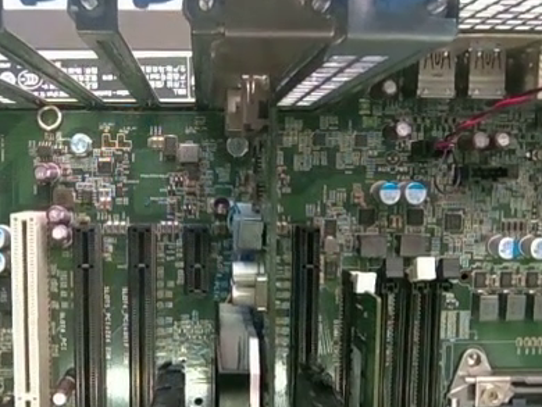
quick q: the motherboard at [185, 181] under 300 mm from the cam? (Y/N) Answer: Y.
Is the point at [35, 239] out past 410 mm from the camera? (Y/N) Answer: N.
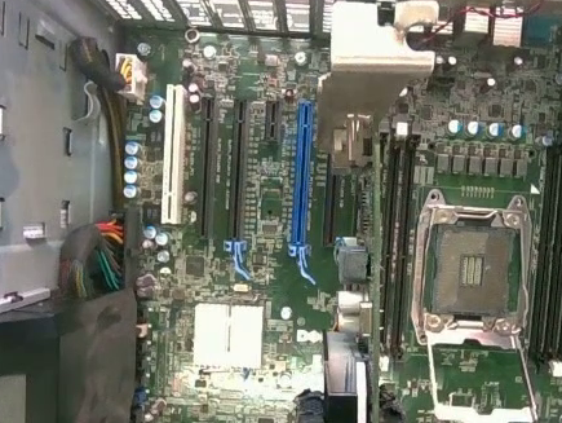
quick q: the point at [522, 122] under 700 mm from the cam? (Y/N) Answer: Y.
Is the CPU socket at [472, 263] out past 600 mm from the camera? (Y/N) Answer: N.
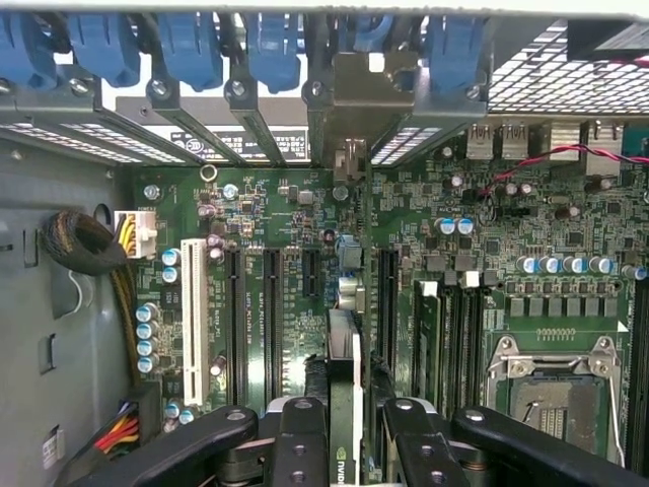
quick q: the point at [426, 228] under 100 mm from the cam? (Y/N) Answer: N.
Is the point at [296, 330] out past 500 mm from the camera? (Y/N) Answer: N.
